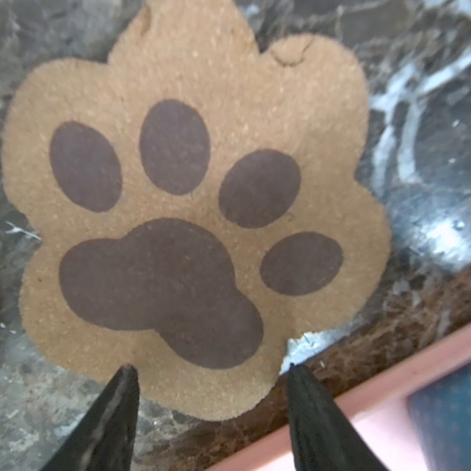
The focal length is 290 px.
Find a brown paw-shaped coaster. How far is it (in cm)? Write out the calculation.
Position in the image: (193, 209)
Edges: (31, 227), (354, 172)
Apparent size = √((354 - 31)² + (227 - 172)²) = 328 px
True size ≈ 9.9 cm
Distance from the camera = focal length × true size / apparent size = 290 × 9.9 / 328 = 8.8 cm
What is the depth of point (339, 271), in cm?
9.4
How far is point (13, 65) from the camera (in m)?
0.084
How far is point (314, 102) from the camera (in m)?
0.080
